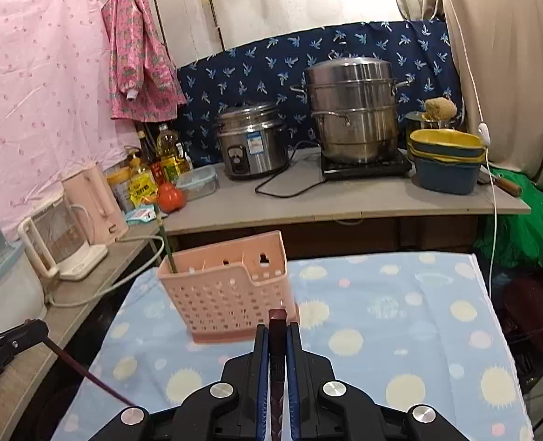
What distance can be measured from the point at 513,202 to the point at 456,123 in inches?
17.28

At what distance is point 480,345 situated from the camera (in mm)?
306

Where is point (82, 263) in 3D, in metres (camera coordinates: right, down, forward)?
(-0.510, 0.095, 0.649)

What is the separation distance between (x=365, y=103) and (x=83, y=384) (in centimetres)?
95.8

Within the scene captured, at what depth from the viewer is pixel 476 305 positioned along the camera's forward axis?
37.5cm

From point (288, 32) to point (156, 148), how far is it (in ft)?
2.495

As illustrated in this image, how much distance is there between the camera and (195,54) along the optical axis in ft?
3.932

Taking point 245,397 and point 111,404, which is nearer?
point 245,397

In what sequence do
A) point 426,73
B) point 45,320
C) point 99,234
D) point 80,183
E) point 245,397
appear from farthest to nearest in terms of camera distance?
point 426,73 → point 99,234 → point 80,183 → point 45,320 → point 245,397

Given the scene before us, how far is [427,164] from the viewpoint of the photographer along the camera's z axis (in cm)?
67.8

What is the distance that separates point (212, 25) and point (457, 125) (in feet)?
3.733

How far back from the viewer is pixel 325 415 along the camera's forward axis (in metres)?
0.059

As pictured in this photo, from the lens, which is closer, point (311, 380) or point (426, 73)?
point (311, 380)

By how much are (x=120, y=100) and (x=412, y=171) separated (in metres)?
1.148

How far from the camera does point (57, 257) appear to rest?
0.617 meters

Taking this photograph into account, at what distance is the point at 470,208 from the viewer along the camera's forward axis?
0.604 meters

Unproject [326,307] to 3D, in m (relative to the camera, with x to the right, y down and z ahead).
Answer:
(0.092, 0.143, 0.458)

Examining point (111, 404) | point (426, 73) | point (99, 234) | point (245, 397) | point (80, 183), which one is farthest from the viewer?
point (426, 73)

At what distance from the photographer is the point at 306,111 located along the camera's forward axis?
3.856ft

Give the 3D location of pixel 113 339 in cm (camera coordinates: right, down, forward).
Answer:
(-33.0, 23.2, 49.3)

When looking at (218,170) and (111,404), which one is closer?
(111,404)

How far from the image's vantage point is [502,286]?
0.761 meters

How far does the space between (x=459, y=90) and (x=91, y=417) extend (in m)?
1.413
